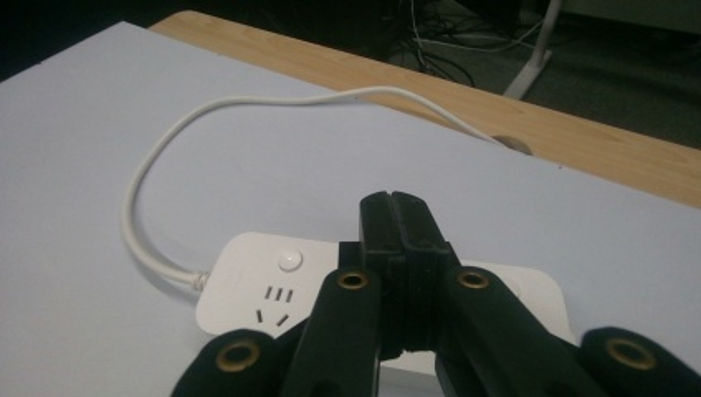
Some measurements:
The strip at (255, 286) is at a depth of 21.0 centimetres.
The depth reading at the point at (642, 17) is 123.1 centimetres.
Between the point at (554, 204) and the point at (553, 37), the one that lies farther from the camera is the point at (553, 37).
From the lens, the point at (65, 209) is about 29.9 centimetres away.
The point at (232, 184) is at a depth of 30.4 centimetres.
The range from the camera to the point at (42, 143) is 35.7 centimetres.
